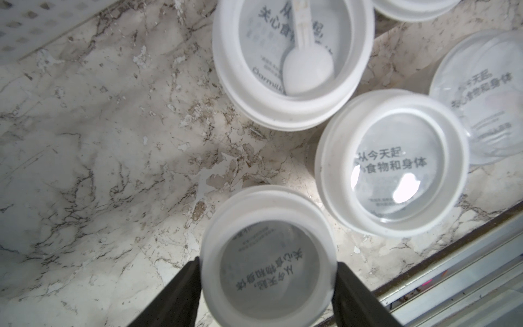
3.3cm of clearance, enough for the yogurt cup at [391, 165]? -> nope
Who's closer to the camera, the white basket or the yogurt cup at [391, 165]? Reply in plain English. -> It looks like the yogurt cup is nearer.
